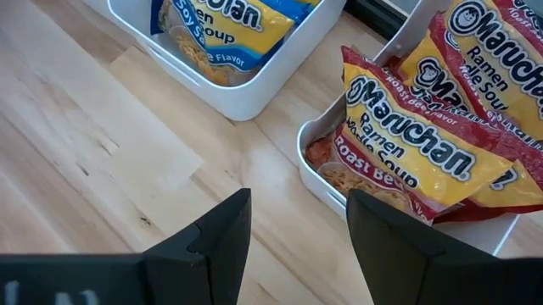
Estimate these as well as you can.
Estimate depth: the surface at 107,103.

Approx. 276 millimeters

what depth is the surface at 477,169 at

Approx. 136 millimeters

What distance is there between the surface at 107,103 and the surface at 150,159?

Approx. 79 millimeters

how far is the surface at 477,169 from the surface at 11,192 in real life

Approx. 364 millimeters

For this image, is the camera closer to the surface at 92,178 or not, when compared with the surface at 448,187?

No

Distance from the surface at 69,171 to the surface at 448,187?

Approx. 306 millimeters

